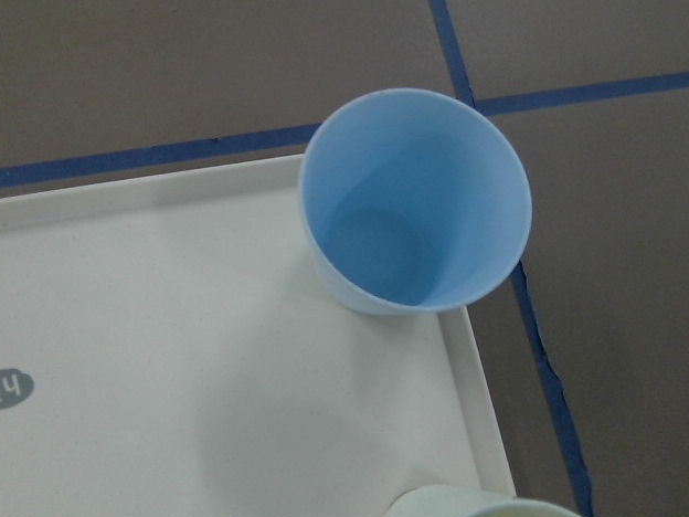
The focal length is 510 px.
the point at (618, 384) depth (from camera) = 24.6 cm
the point at (541, 451) depth estimate = 23.4 cm
viewer distance to the point at (490, 476) = 22.4 cm
the point at (504, 190) z distance from camera = 18.4 cm
camera depth of the point at (237, 87) = 26.1 cm
estimated depth of the point at (419, 403) = 22.8 cm
lens-to-point at (428, 459) distance = 22.4 cm
